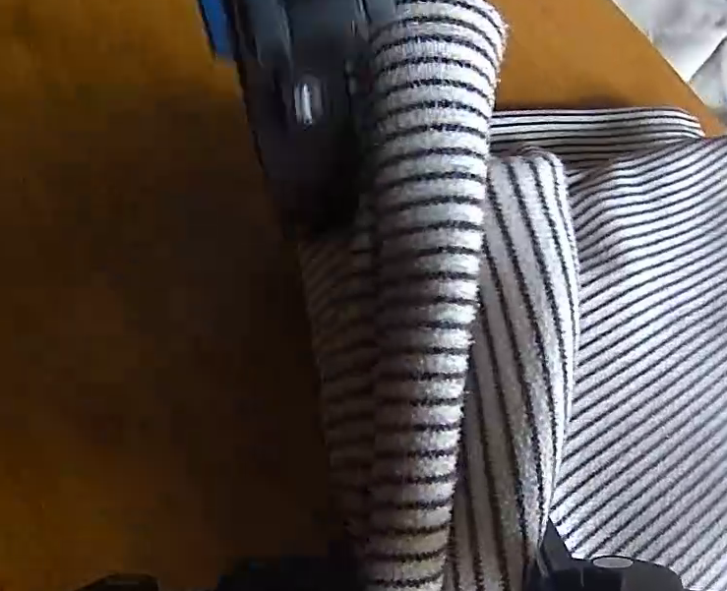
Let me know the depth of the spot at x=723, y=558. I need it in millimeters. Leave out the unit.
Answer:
162
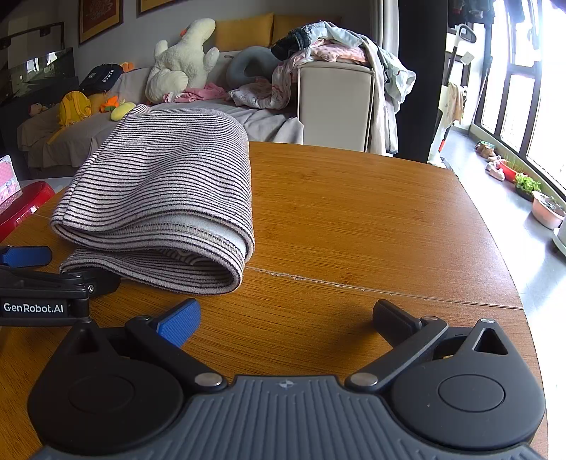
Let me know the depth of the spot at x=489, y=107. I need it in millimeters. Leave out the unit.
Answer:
2459
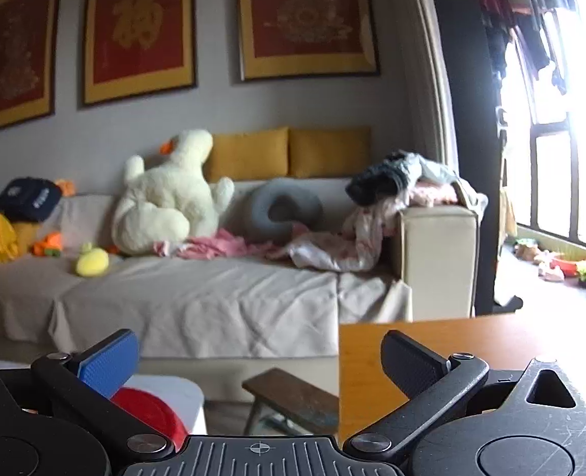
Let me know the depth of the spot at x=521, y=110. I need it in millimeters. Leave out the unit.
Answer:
3310
